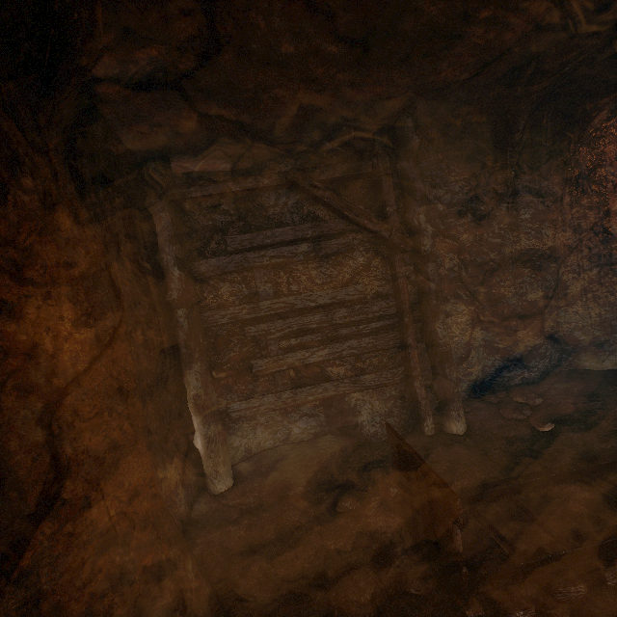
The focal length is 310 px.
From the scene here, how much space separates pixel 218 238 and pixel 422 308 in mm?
3272

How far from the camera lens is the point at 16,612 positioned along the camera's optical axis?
1.36 metres

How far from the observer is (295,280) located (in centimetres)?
468

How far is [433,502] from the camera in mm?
2154

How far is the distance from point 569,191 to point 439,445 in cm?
491

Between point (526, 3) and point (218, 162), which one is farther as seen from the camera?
point (218, 162)

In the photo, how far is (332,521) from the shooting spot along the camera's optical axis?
314cm

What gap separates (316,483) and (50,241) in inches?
146

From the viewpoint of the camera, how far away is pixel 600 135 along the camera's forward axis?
5.21 m

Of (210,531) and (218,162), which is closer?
(210,531)

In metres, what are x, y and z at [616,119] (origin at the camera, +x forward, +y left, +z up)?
(5.13, -5.12, 3.15)

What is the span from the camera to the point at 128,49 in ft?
8.20

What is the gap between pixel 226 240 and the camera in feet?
14.2

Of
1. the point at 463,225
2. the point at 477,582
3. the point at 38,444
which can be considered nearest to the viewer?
the point at 38,444

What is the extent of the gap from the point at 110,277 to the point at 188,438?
278 cm

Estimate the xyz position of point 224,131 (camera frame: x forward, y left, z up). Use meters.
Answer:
(3.85, 1.05, 2.21)

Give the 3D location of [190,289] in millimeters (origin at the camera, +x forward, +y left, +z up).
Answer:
(4086, 1564, 249)

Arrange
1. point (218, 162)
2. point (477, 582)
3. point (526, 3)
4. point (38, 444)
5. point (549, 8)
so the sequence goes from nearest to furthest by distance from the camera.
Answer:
1. point (38, 444)
2. point (477, 582)
3. point (526, 3)
4. point (549, 8)
5. point (218, 162)

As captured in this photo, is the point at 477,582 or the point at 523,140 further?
the point at 523,140

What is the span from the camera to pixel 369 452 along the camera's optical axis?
13.8 ft

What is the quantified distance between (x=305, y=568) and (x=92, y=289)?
2.80 metres

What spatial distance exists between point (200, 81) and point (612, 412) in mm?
6368

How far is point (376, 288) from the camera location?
5016mm
